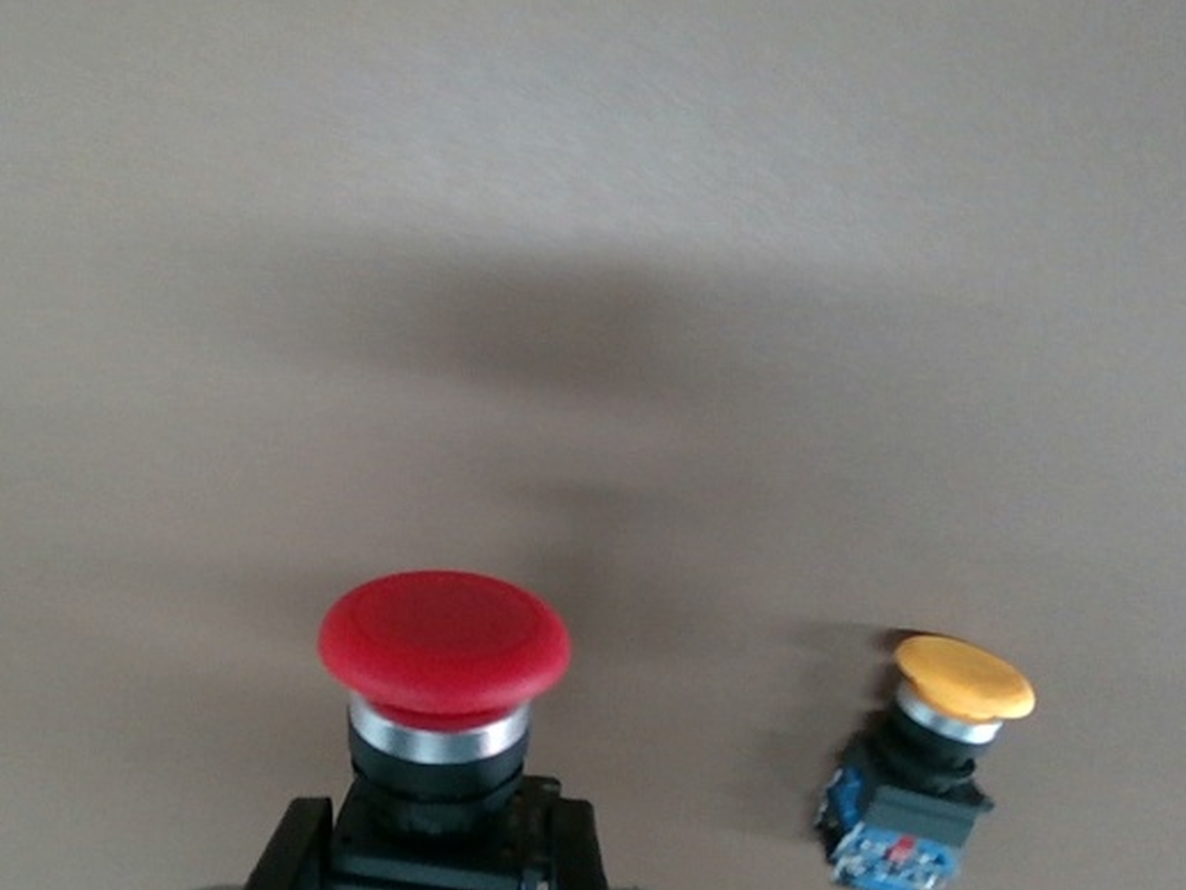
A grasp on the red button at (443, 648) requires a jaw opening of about 4 cm.
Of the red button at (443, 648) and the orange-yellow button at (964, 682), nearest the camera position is the red button.
